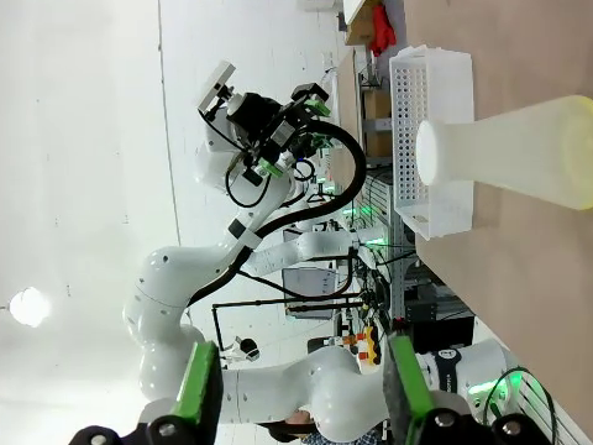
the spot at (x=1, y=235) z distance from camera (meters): 4.33
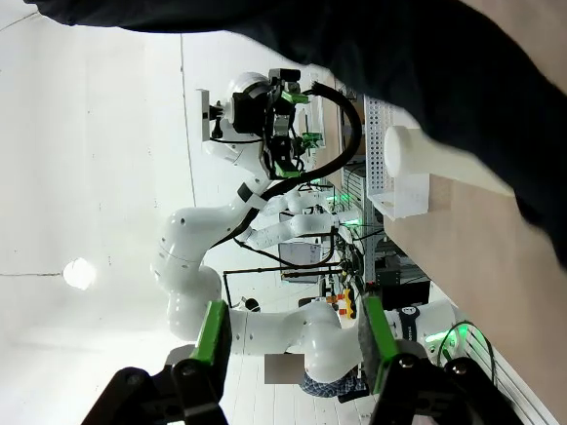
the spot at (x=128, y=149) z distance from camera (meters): 4.32
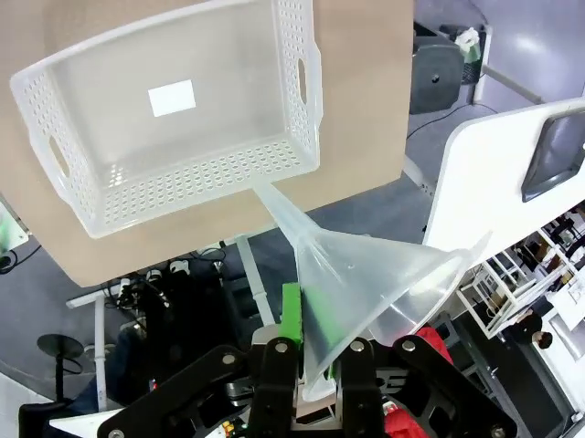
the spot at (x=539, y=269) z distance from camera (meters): 2.73
